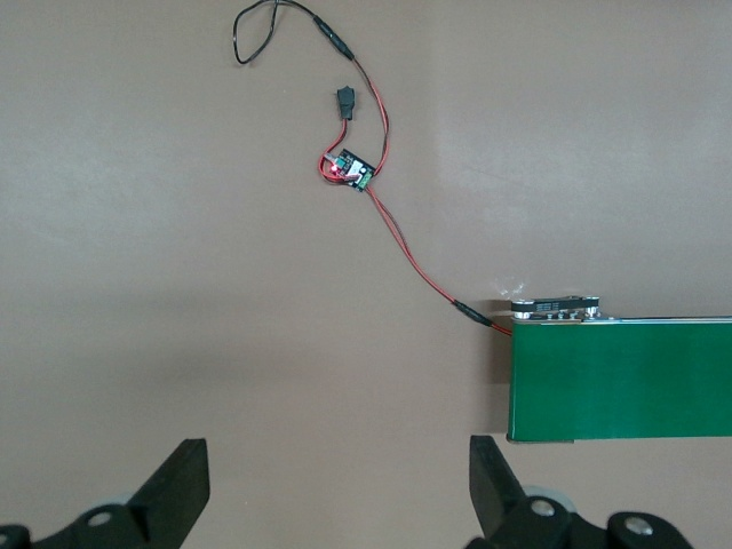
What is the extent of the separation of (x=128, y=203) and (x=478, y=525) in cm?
65.4

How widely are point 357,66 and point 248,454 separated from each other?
0.534m

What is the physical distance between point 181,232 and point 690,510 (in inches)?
32.31

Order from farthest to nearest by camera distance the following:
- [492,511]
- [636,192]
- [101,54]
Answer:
[636,192] > [101,54] > [492,511]

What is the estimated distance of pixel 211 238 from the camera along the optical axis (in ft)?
1.880

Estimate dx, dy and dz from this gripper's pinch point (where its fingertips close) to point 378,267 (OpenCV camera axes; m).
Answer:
(0.021, -0.079, 0.422)

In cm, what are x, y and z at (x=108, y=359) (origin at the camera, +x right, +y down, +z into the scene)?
(-34.9, 10.7, 58.6)

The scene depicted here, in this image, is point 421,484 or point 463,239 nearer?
point 463,239

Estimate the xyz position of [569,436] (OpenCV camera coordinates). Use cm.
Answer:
(24.9, 19.6, 55.0)

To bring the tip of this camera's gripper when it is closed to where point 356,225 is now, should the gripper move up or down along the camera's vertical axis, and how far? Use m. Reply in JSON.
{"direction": "up", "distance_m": 0.132}

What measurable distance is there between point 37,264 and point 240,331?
0.274 meters

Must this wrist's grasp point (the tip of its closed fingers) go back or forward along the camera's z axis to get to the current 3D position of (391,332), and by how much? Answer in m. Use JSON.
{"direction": "forward", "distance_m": 0.433}

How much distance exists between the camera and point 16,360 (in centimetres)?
58.1

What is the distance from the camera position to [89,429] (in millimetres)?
596

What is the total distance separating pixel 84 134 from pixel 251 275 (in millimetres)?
270

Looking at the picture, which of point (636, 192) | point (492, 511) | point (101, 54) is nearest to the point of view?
point (492, 511)

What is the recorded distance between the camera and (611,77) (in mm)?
566

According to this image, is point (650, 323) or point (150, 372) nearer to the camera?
point (650, 323)

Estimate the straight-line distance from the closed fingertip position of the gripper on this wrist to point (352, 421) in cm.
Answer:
46.5

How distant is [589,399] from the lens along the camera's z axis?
21.50 inches

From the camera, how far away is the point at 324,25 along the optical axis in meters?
0.542

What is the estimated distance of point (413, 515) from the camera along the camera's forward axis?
0.630 metres

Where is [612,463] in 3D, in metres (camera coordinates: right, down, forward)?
(0.349, 0.265, 0.631)

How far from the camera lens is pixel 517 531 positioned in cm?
9.7

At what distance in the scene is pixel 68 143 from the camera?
0.551 meters

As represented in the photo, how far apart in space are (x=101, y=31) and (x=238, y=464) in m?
0.584

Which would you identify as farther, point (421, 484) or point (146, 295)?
point (421, 484)
